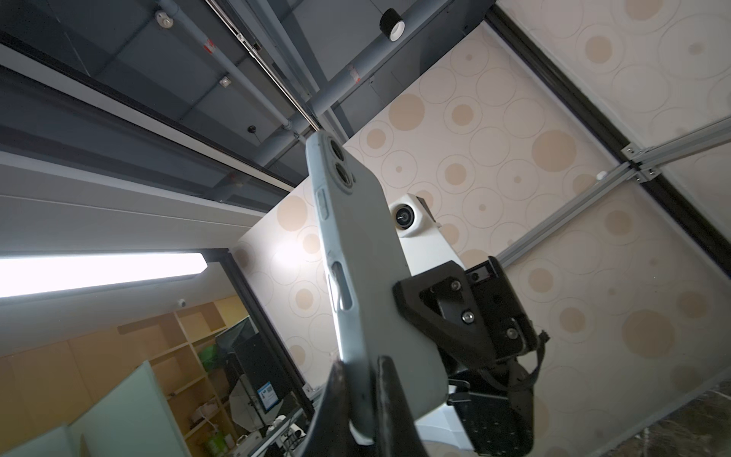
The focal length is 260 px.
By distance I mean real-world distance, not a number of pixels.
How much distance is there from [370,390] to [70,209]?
2428 millimetres

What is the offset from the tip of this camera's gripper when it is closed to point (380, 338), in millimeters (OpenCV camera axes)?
(6, -7, 13)

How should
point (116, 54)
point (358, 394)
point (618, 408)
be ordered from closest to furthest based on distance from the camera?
point (358, 394) → point (618, 408) → point (116, 54)

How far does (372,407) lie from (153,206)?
8.463ft

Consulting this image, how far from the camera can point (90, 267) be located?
0.441 m

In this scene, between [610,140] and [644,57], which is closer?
[644,57]

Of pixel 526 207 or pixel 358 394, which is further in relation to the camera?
pixel 526 207

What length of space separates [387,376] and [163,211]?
2.665 meters

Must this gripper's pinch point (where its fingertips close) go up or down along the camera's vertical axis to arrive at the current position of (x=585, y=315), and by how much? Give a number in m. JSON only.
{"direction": "down", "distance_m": 0.153}

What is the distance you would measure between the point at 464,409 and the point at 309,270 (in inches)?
22.65

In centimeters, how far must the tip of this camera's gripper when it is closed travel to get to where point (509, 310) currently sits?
12.4

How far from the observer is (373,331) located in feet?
0.347

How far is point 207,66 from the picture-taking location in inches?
89.50

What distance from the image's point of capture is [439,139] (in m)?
0.716

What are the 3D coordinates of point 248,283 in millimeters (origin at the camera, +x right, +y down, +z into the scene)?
(-359, 163, 792)

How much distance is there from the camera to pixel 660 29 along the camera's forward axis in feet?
1.449

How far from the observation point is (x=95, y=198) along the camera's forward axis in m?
1.680

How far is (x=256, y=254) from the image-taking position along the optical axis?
0.793m

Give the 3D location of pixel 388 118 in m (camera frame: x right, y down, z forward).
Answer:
(0.072, -0.296, 0.746)

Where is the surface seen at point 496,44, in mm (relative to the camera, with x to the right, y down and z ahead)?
(363, -468, 701)

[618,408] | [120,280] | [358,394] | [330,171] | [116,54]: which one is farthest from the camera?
[116,54]

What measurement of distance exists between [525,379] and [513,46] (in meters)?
0.770

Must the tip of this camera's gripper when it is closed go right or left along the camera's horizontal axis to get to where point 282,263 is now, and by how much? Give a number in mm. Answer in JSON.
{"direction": "left", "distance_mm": 250}

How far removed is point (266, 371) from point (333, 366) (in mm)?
937

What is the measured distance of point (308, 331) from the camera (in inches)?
29.60

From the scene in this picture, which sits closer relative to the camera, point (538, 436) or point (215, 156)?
point (538, 436)

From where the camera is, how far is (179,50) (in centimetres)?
204.0
